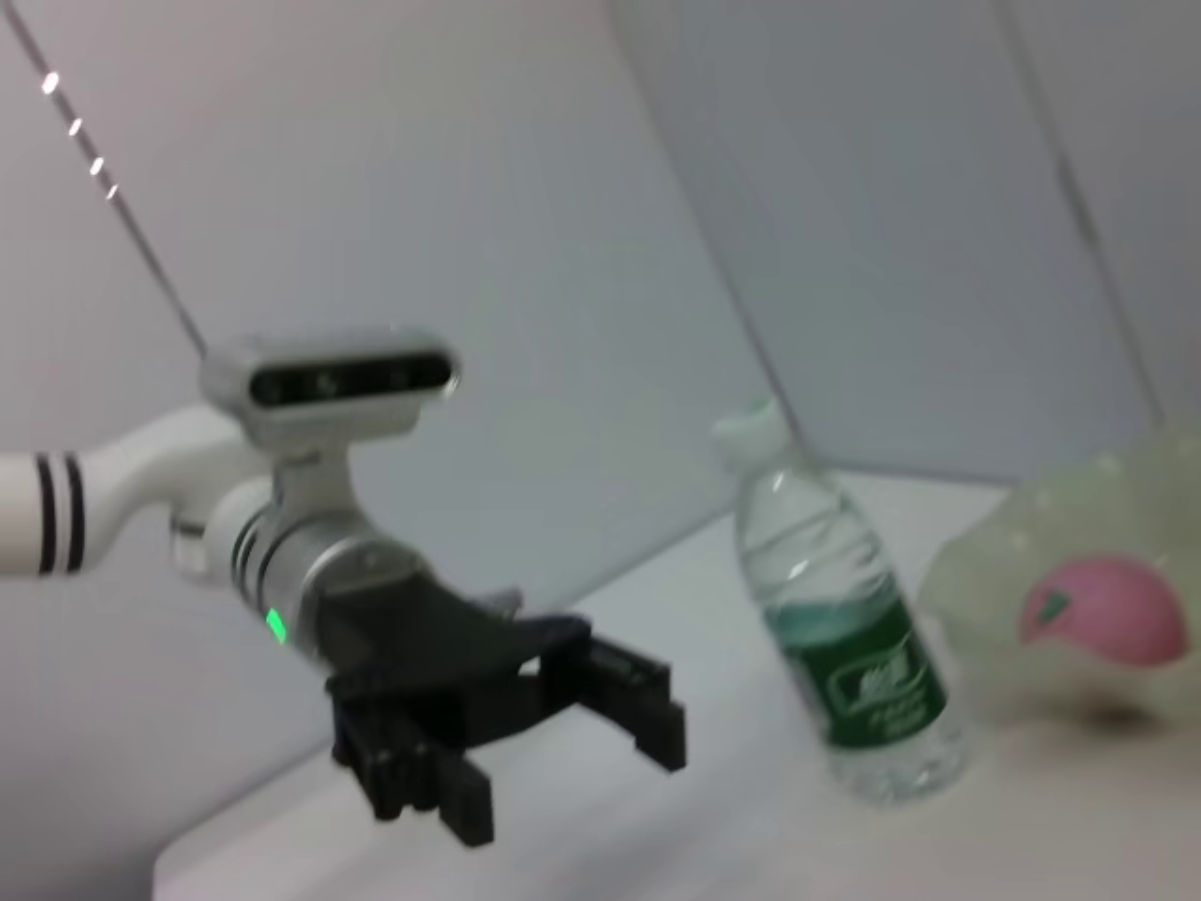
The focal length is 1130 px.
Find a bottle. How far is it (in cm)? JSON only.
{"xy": [819, 577], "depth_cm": 46.5}
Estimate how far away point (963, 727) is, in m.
0.52
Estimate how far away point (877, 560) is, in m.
0.47
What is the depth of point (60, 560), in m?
0.47
